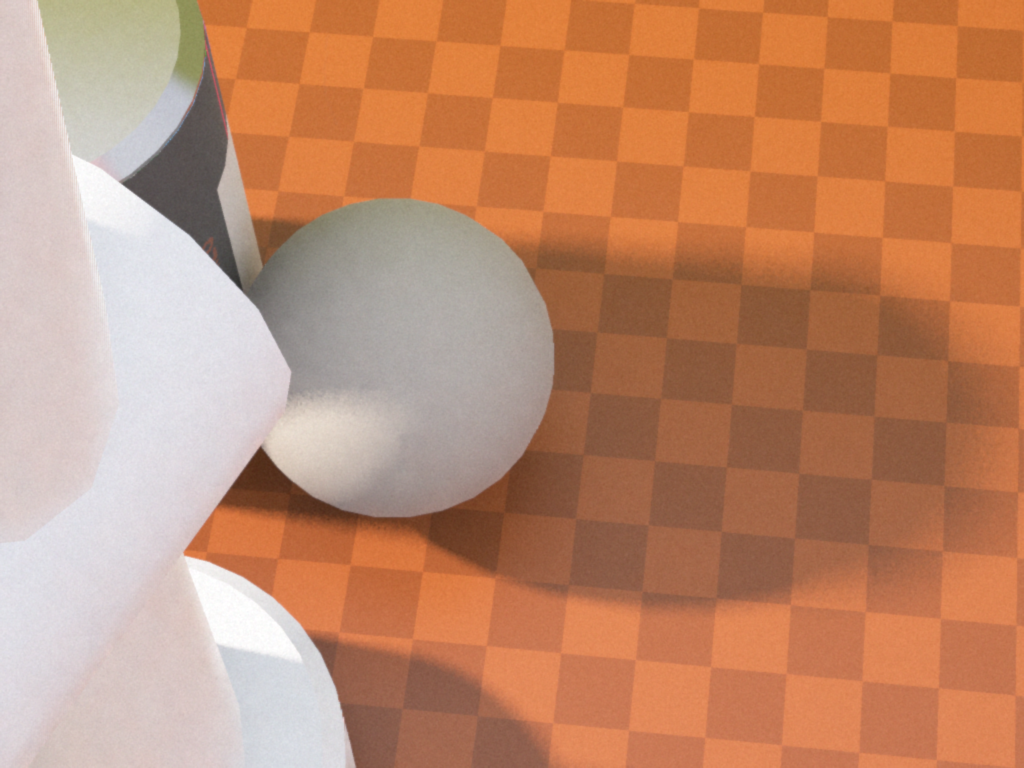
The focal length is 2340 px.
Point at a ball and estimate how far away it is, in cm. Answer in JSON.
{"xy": [403, 356], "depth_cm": 45.7}
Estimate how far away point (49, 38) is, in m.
0.438
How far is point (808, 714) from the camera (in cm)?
48.4
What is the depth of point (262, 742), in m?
0.448
